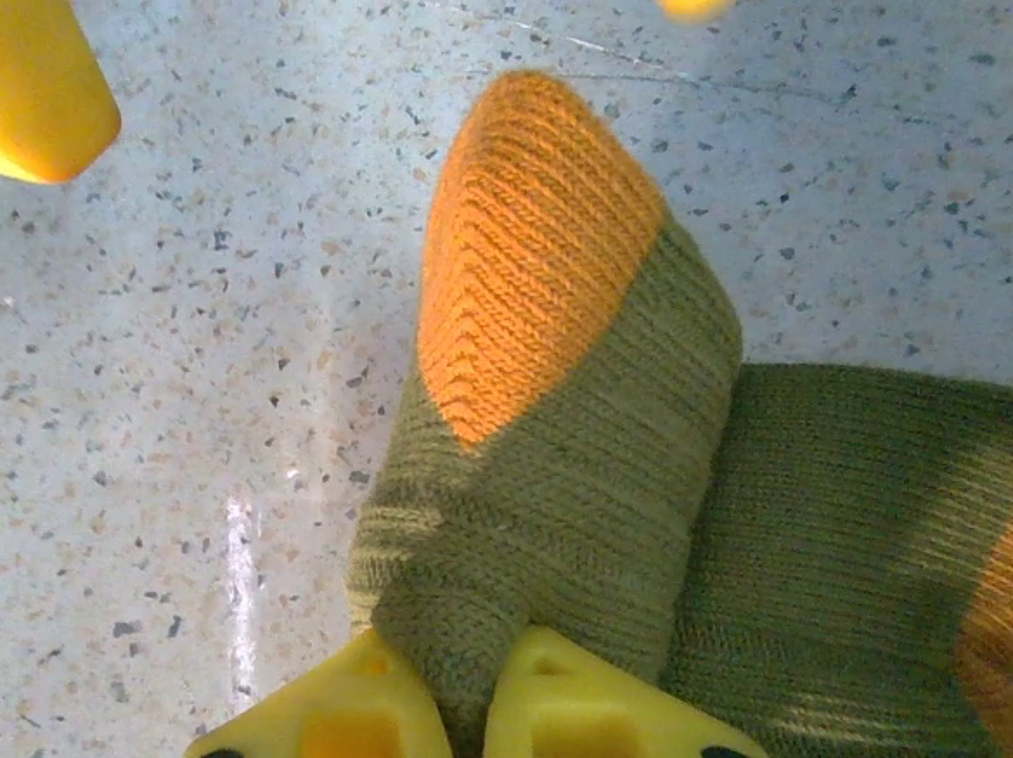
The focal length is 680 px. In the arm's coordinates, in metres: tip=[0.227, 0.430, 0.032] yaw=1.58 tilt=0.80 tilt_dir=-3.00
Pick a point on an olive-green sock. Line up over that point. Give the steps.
Olive-green sock: pixel (572, 502)
Where the gripper would land: (491, 670)
Error right in the image ≈ 0.015 m
Error up in the image ≈ 0.023 m
Image right, in the arm's axes = (cos(yaw), sin(yaw)) = (cos(1.58), sin(1.58)) = (-0.009, 1.000)
Image up, in the arm's axes = (-sin(yaw), cos(yaw)) = (-1.000, -0.009)
Move = error right × image right + error up × image up = 0.015 × (-0.009, 1.000) + 0.023 × (-1.000, -0.009) = (-0.023, 0.015) m
Target = tip + move = (0.227, 0.430) + (-0.023, 0.015) = (0.204, 0.445) m
Distance to move = √((-0.023)² + 0.015²) = 0.027 m
Already lined up (within 0.02 m)? 0.027 ≥ 0.02, so no
